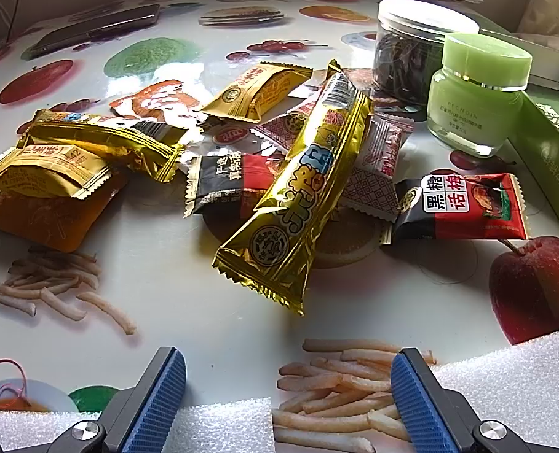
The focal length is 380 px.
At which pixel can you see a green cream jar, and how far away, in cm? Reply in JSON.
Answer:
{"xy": [479, 98], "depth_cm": 17.2}

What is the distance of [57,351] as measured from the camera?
0.122m

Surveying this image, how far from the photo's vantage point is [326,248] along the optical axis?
6.05 inches

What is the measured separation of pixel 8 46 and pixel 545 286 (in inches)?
26.20

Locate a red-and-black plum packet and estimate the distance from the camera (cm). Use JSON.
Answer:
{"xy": [462, 214], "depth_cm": 14.1}

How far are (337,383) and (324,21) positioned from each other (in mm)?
364

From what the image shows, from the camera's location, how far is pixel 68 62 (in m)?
0.312

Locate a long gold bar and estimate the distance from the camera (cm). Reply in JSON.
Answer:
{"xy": [305, 189], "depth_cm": 13.6}

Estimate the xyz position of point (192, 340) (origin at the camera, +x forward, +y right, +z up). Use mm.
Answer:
(127, -31, -40)

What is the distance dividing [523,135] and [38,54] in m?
0.486

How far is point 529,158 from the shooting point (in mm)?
191

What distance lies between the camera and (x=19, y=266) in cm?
14.8

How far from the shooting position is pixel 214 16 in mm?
376

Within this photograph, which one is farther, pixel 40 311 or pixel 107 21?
pixel 107 21

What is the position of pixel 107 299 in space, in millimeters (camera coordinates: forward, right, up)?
(138, -69, -28)

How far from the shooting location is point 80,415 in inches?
4.15

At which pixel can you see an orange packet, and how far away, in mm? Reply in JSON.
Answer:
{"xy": [41, 214], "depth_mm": 157}

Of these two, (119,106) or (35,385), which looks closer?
(35,385)

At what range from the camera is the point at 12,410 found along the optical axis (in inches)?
4.07

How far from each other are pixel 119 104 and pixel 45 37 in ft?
0.968

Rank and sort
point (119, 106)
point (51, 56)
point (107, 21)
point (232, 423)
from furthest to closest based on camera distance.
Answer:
1. point (107, 21)
2. point (51, 56)
3. point (119, 106)
4. point (232, 423)
